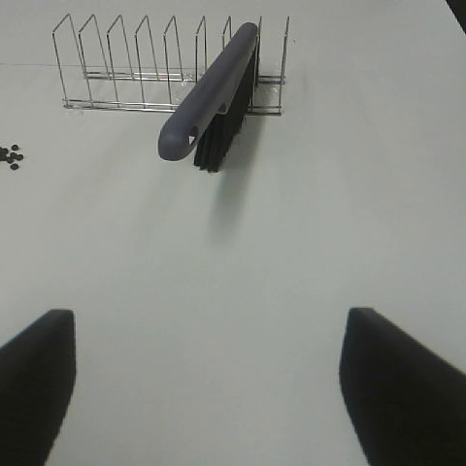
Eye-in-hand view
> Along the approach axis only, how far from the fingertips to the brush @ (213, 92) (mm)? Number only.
375
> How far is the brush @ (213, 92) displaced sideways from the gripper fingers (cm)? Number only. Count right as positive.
+1.3
